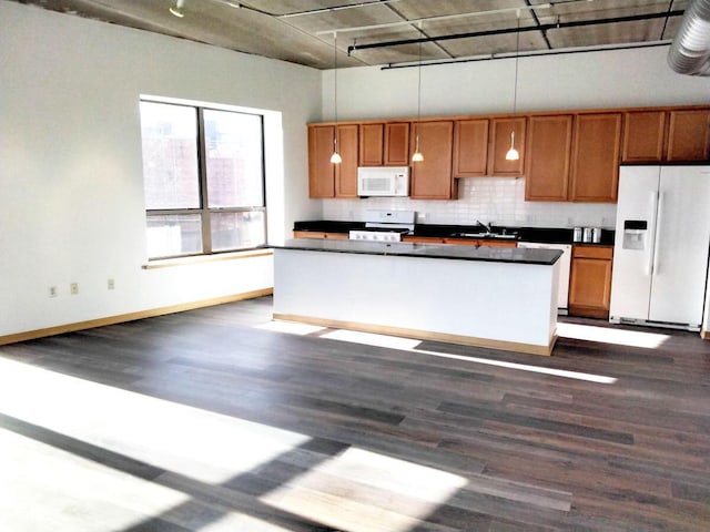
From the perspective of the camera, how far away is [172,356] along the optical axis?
4.86 m

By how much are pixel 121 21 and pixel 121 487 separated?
15.6 feet

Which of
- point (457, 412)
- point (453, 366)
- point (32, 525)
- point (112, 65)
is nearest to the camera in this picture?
point (32, 525)

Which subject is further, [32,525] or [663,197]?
[663,197]

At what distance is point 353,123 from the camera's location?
774 cm

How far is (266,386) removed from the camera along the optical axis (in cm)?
413

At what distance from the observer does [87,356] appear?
15.9 feet

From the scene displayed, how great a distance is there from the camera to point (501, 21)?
567 centimetres

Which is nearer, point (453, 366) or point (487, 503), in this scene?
point (487, 503)

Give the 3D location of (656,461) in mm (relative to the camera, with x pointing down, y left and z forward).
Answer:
(1083, -1665, 3018)

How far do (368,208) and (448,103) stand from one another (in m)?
1.87

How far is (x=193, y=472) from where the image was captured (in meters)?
2.91

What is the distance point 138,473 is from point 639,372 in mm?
3834

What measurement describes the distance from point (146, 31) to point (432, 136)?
363cm

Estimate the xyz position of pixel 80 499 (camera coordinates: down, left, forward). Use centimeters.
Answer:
(113, 133, 265)

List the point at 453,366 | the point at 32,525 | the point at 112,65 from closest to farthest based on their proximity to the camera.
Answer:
1. the point at 32,525
2. the point at 453,366
3. the point at 112,65

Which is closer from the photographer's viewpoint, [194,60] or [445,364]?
[445,364]

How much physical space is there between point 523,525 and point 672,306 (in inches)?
171

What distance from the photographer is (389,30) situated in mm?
6074

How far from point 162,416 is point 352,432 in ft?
4.17

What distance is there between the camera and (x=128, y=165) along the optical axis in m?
5.99

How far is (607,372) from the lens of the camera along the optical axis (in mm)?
4469

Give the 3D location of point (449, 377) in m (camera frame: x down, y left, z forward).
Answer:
(0.89, -0.75, 4.34)
